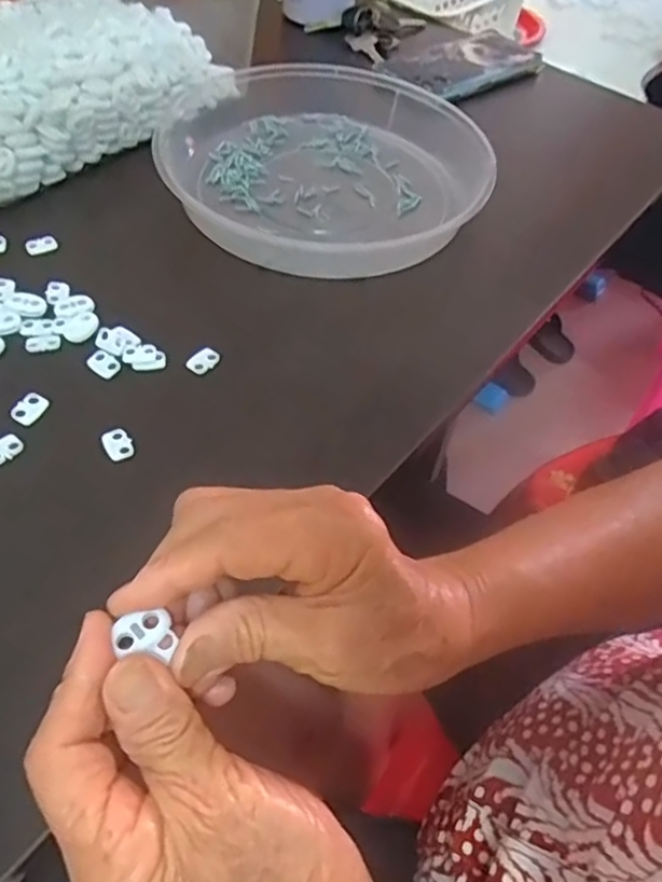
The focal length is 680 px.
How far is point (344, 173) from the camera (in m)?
0.472
